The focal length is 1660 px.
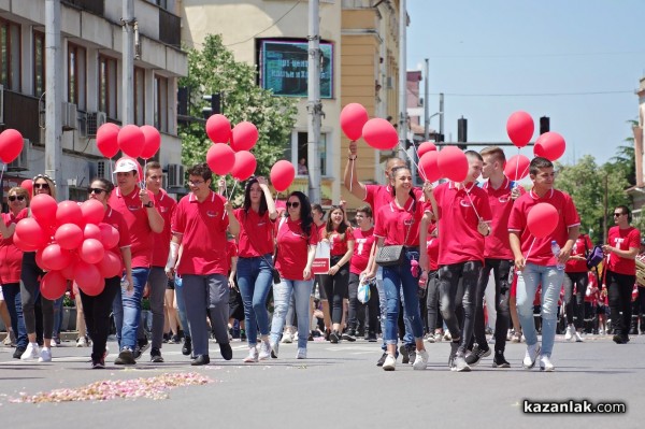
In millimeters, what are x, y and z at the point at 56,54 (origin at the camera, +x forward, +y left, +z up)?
(27453, 4409, 2654)

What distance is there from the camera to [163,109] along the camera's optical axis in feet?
156

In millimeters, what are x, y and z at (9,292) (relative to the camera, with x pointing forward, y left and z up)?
(19344, 3659, -916)

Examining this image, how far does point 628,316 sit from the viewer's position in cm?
2420

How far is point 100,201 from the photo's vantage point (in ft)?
54.2

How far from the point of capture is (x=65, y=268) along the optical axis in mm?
16188

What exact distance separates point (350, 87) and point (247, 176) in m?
50.9

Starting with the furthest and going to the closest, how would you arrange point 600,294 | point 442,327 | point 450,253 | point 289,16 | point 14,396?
point 289,16 > point 600,294 > point 442,327 > point 450,253 > point 14,396

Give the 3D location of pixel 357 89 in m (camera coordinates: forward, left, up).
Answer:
(68.62, -1.45, 5.17)

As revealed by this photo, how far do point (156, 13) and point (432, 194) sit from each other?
3079 cm

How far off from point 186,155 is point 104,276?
36964 millimetres

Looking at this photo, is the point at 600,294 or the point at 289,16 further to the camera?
the point at 289,16

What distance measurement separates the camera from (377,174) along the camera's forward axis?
241 ft

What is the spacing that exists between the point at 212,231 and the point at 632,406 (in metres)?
6.18

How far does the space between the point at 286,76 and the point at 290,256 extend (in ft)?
151

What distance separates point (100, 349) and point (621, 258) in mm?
10228

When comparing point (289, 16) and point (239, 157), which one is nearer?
point (239, 157)

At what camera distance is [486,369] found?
15.9 meters

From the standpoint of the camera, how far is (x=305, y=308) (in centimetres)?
1864

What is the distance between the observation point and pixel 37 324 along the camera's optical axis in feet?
60.7

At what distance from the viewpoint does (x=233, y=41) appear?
64688 mm

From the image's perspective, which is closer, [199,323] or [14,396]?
[14,396]

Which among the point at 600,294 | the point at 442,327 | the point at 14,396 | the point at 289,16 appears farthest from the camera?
the point at 289,16
